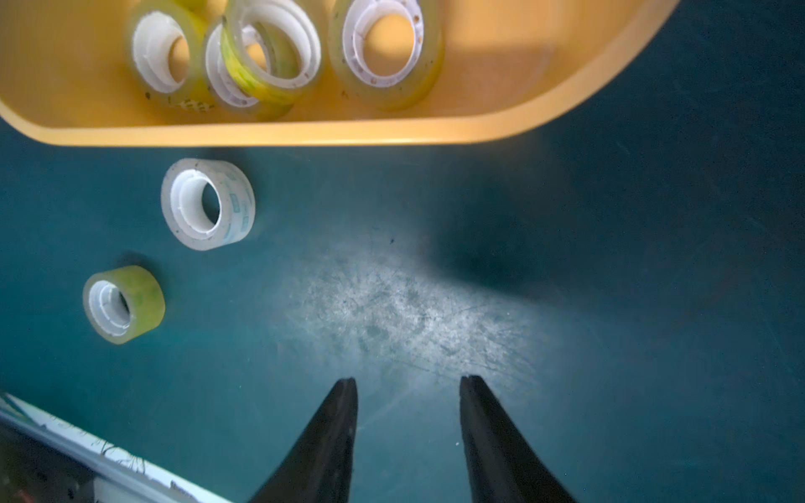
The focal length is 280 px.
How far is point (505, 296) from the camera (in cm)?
14.1
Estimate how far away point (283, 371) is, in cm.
17.9
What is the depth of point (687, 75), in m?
0.112
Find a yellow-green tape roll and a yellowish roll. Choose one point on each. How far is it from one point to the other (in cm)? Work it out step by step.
Yellow-green tape roll: pixel (395, 91), depth ≈ 12.5 cm
Yellowish roll: pixel (275, 88), depth ≈ 12.8 cm
Gap across the image ≈ 5.5 cm
Depth gap = 12.8 − 12.5 = 0.3 cm
Total distance = √(gap across the image² + depth gap²) = √(5.5² + 0.3²) = 5.5 cm
